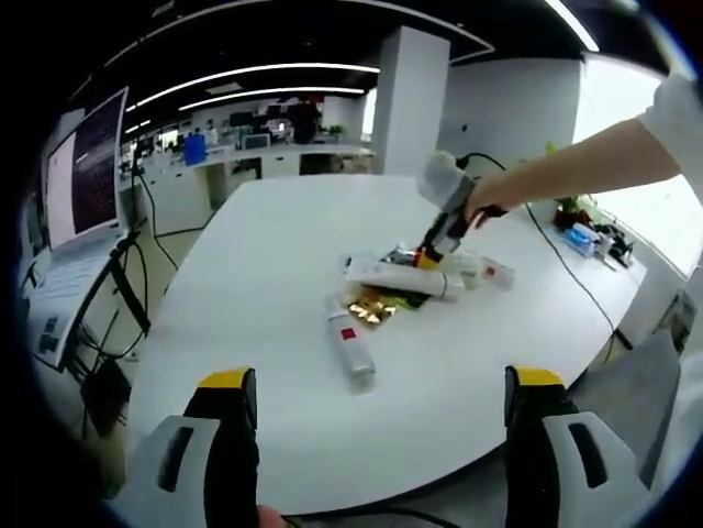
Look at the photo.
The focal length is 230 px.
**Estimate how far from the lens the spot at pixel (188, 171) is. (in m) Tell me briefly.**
It's roughly 1.67m from the lens.

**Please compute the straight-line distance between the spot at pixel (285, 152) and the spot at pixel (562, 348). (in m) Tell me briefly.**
The distance is about 2.47m.

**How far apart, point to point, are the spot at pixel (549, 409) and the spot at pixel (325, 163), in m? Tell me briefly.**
It comes to 3.54m.

